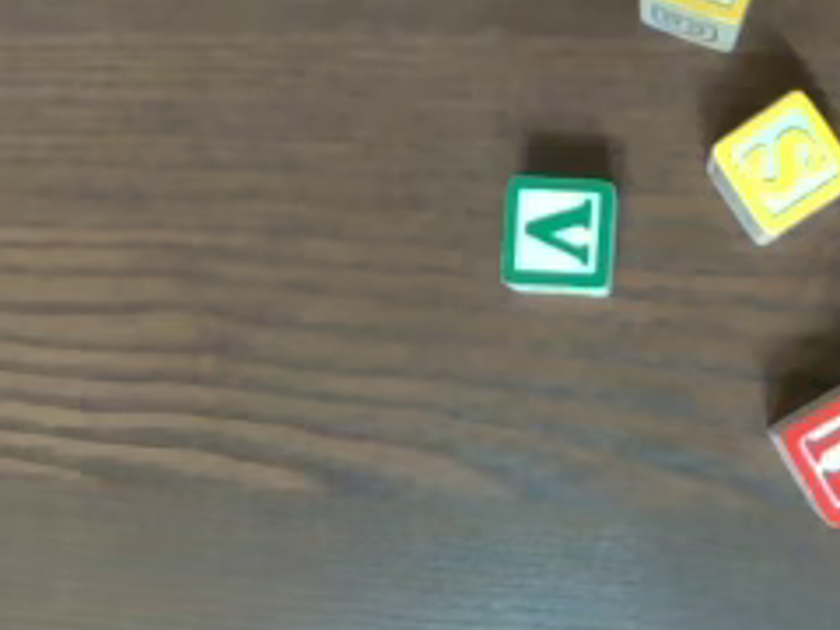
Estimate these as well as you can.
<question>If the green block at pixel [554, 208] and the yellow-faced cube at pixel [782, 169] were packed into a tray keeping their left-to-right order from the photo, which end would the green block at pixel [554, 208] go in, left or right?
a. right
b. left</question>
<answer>b.</answer>
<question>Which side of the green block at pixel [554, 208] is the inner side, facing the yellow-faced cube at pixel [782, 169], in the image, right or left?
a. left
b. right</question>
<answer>b.</answer>
